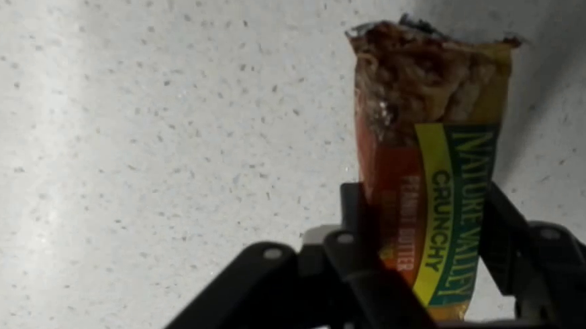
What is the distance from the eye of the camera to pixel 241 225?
0.790 feet

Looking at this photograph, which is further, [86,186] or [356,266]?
[86,186]

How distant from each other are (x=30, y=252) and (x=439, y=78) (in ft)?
0.71

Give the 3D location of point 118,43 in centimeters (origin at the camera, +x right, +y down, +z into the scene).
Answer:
(-7.0, -4.9, 20.2)

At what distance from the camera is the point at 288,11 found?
195 millimetres

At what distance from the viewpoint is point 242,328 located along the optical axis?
102 mm

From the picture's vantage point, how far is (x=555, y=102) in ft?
0.69

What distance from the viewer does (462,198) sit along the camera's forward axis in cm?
13.8

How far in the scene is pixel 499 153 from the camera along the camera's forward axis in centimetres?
22.2

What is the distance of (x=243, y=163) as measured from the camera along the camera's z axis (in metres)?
0.23

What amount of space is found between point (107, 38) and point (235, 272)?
13.1 centimetres

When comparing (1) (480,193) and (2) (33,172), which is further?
(2) (33,172)

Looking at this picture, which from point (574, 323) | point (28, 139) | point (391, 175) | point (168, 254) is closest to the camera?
point (574, 323)

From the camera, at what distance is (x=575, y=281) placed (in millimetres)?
94

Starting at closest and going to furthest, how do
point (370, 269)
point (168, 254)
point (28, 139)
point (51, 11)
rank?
point (370, 269)
point (51, 11)
point (28, 139)
point (168, 254)

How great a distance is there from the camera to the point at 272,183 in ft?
0.76

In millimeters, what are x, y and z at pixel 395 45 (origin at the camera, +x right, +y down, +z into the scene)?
(27, -31, 126)

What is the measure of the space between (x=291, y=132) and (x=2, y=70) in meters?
0.12

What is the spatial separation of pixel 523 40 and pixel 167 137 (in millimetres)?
154

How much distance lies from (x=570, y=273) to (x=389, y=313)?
41 mm

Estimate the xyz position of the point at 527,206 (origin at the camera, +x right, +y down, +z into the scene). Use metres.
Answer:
(0.116, 0.021, 0.235)

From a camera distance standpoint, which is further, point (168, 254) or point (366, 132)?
point (168, 254)

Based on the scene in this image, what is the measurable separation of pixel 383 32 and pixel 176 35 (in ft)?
0.34
